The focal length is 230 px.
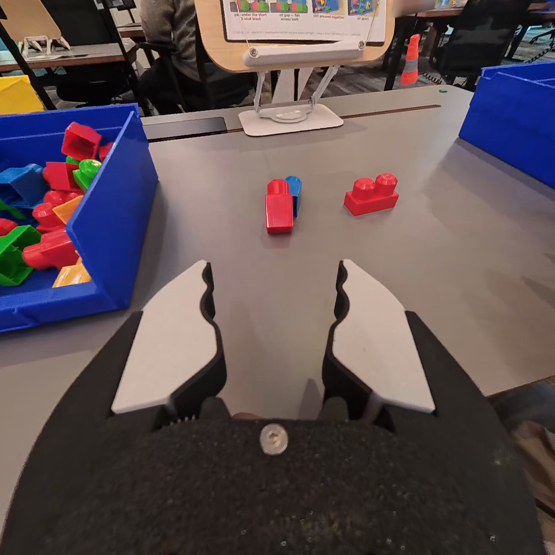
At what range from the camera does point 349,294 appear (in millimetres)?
97

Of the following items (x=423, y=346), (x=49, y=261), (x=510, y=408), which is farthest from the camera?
(x=510, y=408)

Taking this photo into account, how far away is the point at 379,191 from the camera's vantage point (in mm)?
308

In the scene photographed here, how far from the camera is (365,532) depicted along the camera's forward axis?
1.50 inches

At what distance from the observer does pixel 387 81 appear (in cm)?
240.7

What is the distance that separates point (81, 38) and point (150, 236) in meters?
3.04

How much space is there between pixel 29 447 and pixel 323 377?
0.22m

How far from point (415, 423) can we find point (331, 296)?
181 mm

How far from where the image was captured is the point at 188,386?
63 millimetres

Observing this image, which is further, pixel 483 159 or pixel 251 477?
pixel 483 159

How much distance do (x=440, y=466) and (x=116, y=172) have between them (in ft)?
0.98

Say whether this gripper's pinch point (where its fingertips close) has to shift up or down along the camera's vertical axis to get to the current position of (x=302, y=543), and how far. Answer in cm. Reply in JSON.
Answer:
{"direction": "down", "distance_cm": 5.2}

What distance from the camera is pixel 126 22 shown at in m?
2.81

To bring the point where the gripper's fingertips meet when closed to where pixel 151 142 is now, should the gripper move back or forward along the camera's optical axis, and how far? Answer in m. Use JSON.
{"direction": "forward", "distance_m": 0.368}

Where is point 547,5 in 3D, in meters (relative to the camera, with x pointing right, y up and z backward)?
(2.389, 2.400, -2.057)

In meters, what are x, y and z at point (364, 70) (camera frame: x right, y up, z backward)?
(1.497, 3.562, -4.000)

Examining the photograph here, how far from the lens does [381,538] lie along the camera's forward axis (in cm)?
3.7

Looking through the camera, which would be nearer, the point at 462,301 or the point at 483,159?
the point at 462,301

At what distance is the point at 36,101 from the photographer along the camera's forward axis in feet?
1.56

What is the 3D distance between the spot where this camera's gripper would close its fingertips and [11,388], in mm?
238

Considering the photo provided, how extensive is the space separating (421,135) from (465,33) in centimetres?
259.1

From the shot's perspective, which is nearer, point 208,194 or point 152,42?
point 208,194

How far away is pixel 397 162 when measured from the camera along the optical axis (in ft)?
1.33

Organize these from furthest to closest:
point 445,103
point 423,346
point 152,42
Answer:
point 152,42
point 445,103
point 423,346

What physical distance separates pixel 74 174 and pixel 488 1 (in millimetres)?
3087

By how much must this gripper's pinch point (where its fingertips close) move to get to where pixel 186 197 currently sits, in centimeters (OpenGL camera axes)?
(-13.8, 11.3, -21.3)

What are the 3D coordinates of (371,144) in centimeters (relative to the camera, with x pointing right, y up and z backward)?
(18.4, 26.1, -45.6)
